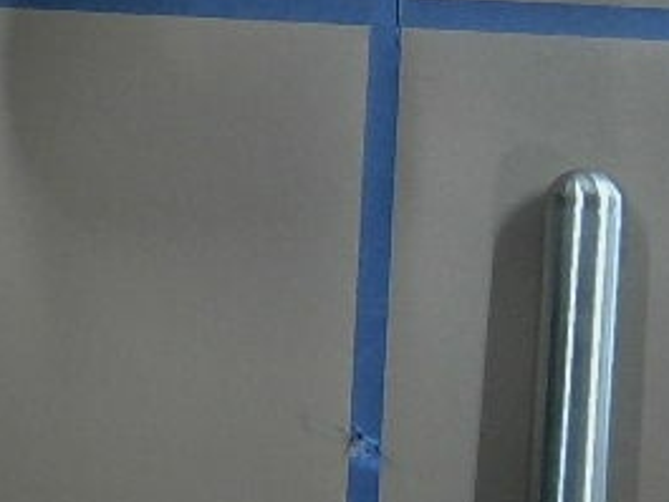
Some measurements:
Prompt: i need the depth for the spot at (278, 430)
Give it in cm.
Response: 36.0cm.

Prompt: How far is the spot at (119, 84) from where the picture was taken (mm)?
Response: 354mm.

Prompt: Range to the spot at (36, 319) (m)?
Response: 0.354m.

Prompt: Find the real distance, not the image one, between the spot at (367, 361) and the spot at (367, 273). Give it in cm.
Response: 2.7cm.

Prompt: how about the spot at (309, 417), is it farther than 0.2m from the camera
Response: Yes.

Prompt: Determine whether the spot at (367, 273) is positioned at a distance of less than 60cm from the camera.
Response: Yes.

